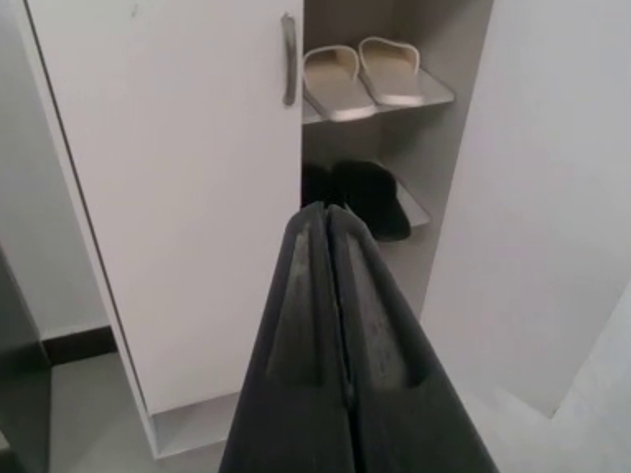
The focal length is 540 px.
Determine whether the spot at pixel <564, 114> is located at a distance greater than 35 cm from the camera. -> Yes
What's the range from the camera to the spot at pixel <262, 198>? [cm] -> Around 62 cm
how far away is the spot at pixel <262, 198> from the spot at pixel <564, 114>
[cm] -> Around 33 cm
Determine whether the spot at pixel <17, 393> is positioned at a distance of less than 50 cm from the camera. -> No
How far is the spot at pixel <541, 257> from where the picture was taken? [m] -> Around 0.68 m
